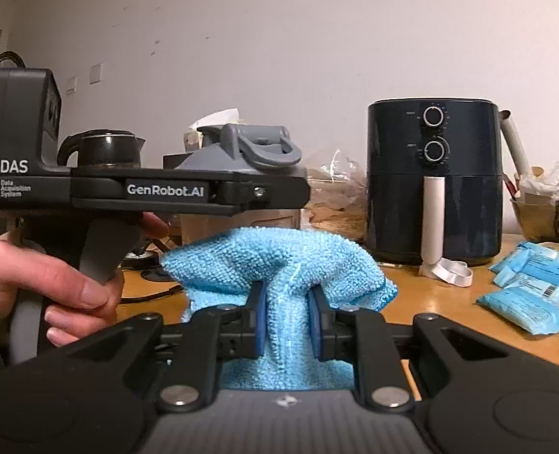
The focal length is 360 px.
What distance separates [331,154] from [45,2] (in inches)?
88.33

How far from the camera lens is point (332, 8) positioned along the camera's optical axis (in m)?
1.002

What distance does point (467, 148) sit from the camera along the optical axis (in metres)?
0.535

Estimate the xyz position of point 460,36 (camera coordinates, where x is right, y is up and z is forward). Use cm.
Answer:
(53.8, 55.5, 85.7)

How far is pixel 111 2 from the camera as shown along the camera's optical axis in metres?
1.396

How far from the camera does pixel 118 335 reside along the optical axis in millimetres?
78

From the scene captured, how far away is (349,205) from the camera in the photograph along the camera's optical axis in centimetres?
91.0

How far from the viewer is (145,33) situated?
4.368 feet

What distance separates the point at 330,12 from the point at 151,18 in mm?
813

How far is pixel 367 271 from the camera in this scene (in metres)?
0.139

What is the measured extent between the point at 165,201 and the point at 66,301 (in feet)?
0.305

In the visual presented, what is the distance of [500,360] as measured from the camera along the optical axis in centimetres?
6.2

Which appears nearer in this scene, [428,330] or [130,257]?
[428,330]

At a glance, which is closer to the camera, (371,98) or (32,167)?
(32,167)

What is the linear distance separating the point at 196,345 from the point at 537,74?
1.142 meters

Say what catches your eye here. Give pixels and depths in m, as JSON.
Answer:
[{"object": "grey-lidded container", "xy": [238, 154], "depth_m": 0.215}, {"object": "blue cloth", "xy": [282, 270], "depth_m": 0.126}]

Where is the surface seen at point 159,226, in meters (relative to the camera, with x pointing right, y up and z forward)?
(-0.079, 0.000, 0.227)

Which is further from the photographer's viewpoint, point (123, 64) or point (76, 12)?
point (76, 12)
